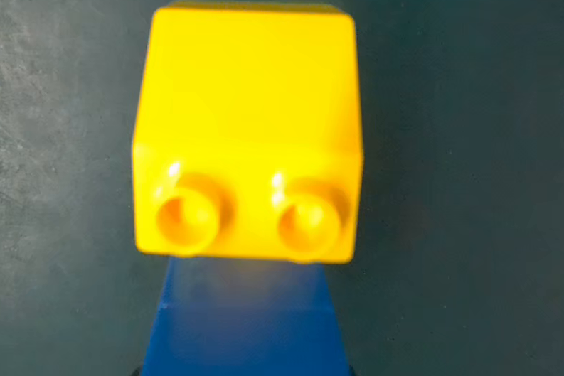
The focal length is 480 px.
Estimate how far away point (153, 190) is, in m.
0.080
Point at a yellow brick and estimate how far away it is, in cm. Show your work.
Pixel: (244, 134)
Edges: (244, 258), (251, 4)
Span in pixels = √((251 − 244)² + (258 − 4)²) = 254 px
Actual span ≈ 4.4 cm
Depth = focal length × actual span ÷ span in pixels = 480 × 4.4 ÷ 254 = 8.3 cm
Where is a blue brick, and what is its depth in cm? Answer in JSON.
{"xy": [244, 371], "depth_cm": 7.4}
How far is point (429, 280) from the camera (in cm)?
24.7
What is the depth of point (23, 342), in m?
0.231
